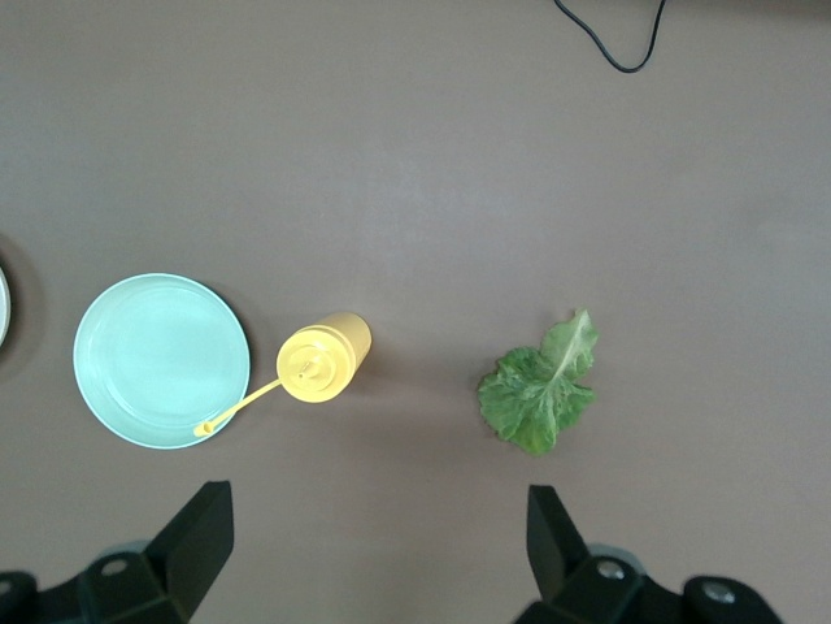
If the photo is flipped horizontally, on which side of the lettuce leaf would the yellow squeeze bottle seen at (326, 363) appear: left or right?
right
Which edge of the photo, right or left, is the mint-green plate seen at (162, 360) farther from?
right
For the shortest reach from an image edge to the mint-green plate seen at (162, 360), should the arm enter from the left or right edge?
left
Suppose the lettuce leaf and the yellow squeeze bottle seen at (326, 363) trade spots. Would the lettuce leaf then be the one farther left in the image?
yes
